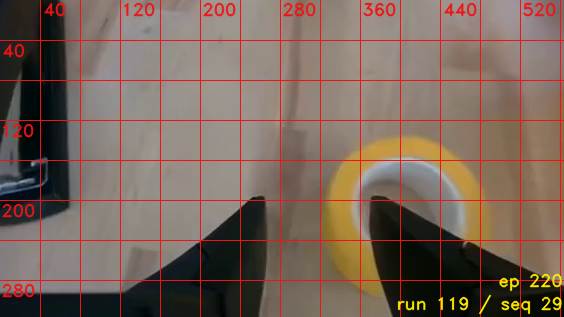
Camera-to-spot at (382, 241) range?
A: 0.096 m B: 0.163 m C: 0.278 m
A: 0.096 m
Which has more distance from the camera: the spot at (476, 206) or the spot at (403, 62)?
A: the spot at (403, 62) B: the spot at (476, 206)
A: the spot at (403, 62)
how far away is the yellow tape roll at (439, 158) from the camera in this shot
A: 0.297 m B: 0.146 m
B: 0.146 m
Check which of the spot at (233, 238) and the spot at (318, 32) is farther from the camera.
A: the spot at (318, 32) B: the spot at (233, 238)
A: the spot at (318, 32)
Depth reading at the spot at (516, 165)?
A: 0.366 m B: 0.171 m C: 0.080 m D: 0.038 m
B: 0.171 m
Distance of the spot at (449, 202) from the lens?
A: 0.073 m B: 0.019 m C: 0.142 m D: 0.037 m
C: 0.142 m
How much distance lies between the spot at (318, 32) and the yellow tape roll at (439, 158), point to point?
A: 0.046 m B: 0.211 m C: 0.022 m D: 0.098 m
D: 0.098 m
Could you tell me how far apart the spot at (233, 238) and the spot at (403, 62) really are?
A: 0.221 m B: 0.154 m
B: 0.154 m
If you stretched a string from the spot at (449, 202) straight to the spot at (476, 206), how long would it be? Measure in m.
0.009 m
